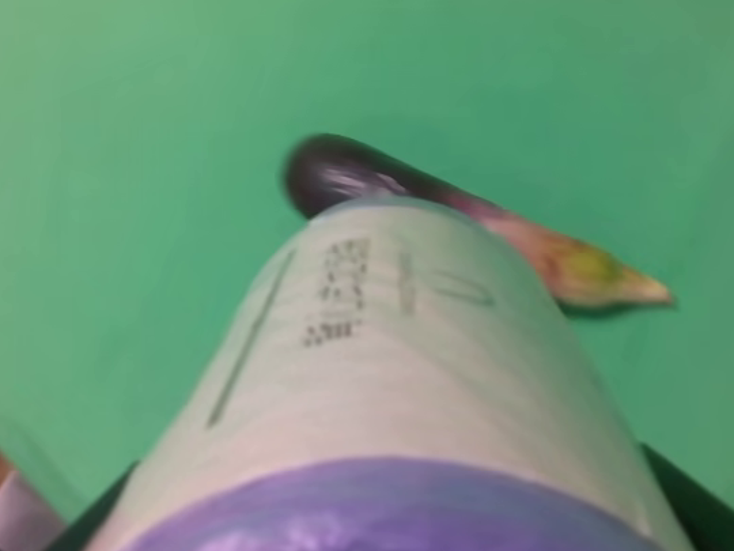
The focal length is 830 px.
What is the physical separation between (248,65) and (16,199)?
164 mm

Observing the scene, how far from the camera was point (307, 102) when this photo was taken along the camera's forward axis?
0.408m

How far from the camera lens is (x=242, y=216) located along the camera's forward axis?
0.421m

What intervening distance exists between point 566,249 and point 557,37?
0.321 feet

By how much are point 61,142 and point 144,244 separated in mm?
81

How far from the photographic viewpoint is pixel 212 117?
1.408 feet

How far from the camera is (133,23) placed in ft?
1.473

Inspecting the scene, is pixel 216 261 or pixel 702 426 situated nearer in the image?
pixel 702 426

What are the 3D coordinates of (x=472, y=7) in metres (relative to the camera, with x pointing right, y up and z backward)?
(0.048, 0.121, -0.377)

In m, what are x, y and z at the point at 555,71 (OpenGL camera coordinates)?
(0.081, 0.088, -0.361)

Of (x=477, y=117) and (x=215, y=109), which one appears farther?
(x=215, y=109)

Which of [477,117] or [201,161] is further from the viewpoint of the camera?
[201,161]

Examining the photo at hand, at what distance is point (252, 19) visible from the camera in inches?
16.58

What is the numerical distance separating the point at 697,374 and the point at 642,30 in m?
0.143

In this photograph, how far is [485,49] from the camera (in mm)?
374

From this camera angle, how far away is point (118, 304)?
45.0 centimetres

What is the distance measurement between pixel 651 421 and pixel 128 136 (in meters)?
0.300

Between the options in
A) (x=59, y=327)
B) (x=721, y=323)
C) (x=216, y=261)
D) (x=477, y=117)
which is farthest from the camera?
(x=59, y=327)

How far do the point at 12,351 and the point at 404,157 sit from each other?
258 mm

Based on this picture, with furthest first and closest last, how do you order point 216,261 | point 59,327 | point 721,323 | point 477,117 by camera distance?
point 59,327 → point 216,261 → point 477,117 → point 721,323

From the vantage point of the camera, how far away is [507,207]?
1.204ft

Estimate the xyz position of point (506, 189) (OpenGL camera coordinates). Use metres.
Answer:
(0.062, 0.038, -0.368)

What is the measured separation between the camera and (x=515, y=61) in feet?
1.208
